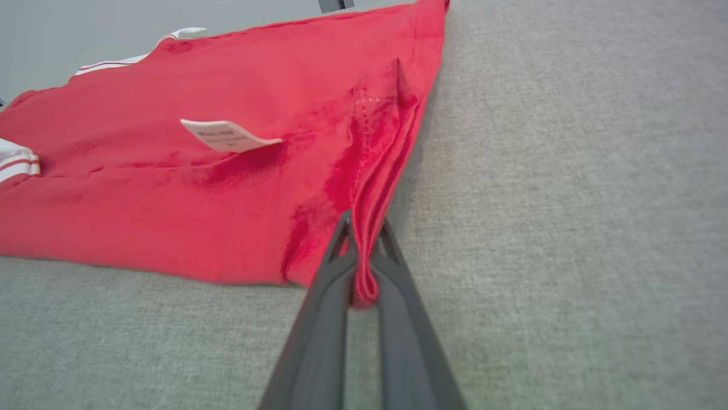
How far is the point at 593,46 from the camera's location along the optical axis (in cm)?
16.1

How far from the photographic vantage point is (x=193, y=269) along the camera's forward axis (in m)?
0.131

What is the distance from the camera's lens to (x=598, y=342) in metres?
0.088

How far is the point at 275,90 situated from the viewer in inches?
7.15

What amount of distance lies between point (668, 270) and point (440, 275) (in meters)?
0.075

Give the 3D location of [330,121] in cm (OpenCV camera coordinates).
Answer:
(-1.7, -4.3, 15.1)

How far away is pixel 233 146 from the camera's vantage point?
141 mm

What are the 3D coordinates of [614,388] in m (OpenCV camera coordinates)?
(0.073, 0.053, 0.082)

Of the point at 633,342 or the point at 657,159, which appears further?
the point at 657,159

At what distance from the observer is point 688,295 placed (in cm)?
8.9

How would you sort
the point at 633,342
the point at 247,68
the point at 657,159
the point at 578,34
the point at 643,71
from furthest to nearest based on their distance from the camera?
the point at 247,68
the point at 578,34
the point at 643,71
the point at 657,159
the point at 633,342

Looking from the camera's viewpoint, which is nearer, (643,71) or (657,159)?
(657,159)

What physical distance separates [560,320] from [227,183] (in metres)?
0.154

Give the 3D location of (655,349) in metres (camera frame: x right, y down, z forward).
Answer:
(0.088, 0.044, 0.084)

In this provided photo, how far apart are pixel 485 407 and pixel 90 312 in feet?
0.555

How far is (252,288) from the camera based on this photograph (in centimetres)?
12.1

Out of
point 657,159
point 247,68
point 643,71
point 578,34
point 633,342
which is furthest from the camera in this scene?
point 247,68

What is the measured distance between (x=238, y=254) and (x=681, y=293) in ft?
0.535

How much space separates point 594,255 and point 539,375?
0.046 meters

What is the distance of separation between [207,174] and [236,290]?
0.228 ft

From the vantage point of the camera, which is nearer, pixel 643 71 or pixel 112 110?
pixel 643 71

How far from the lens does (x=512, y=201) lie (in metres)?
0.117

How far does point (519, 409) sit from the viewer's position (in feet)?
0.277
